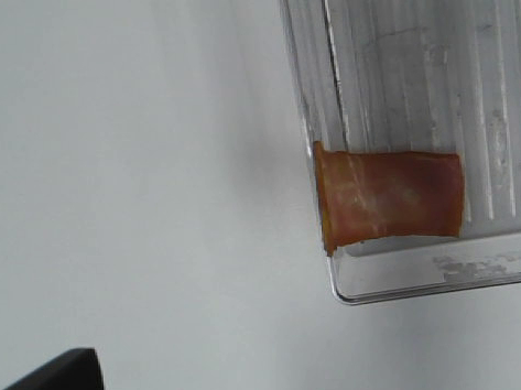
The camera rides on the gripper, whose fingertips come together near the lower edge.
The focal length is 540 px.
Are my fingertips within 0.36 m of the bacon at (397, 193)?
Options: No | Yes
Yes
